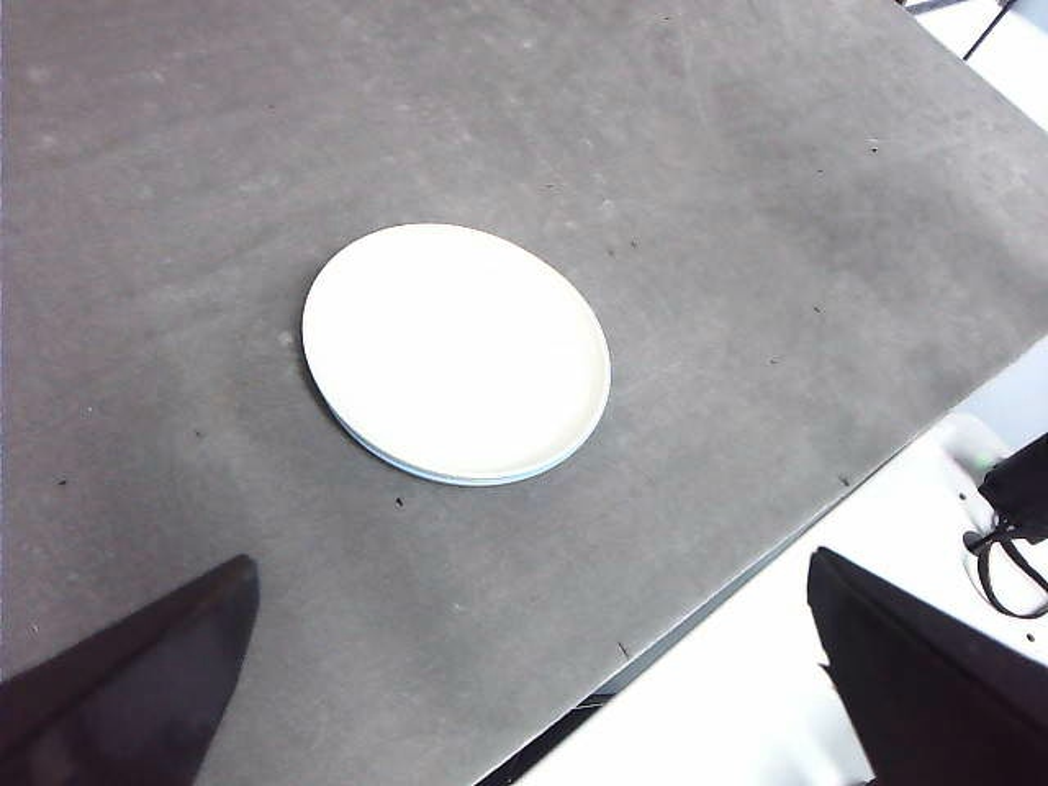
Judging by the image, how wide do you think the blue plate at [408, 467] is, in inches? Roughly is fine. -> Looks like 8 inches.
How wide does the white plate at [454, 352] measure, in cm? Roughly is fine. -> Roughly 21 centimetres.
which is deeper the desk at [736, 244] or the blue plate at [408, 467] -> I'd go with the desk.
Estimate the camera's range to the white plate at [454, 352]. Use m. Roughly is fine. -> Close to 0.51 metres.
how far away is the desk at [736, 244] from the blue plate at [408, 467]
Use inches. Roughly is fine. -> It comes to 14 inches.
